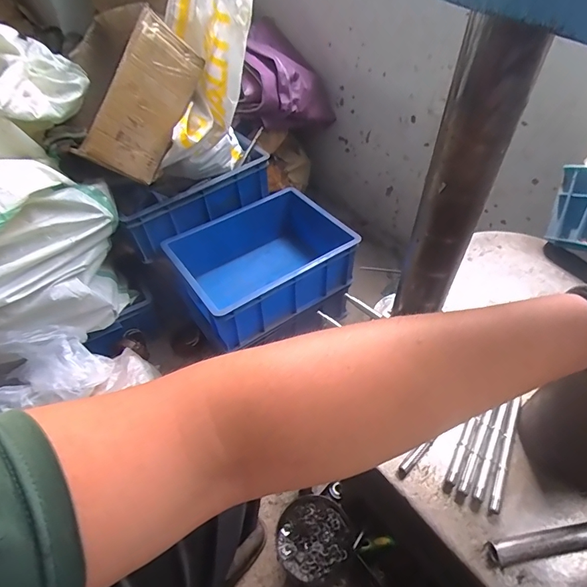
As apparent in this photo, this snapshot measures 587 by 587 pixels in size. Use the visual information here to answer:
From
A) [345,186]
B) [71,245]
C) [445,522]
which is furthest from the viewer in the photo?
[345,186]

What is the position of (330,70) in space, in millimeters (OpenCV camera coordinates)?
(110, -667, 1188)

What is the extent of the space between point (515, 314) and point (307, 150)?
1.188 metres

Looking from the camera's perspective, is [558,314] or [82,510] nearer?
[82,510]

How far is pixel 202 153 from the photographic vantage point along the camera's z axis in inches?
36.19

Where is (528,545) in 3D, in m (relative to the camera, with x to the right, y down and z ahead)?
(0.229, 0.245, 0.387)

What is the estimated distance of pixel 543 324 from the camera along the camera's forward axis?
25.3cm

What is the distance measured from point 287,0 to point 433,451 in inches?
49.95

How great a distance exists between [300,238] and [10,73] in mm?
719

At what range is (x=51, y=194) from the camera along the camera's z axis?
77.3 centimetres

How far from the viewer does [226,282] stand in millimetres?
1102

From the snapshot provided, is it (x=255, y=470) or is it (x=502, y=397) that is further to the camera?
(x=502, y=397)

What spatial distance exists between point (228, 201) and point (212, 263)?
0.173m

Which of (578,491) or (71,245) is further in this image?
(71,245)

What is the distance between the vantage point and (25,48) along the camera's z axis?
2.915 ft

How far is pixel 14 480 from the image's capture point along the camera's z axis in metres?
0.185

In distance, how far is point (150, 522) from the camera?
0.206 m

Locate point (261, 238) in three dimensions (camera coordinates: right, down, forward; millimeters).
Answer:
(-89, -153, 1103)

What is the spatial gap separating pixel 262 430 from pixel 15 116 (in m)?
0.864

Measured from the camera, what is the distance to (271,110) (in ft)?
3.536

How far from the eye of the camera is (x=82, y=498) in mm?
190

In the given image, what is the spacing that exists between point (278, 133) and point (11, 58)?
66.5cm

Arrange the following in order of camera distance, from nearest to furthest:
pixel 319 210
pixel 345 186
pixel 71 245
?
pixel 71 245 < pixel 319 210 < pixel 345 186
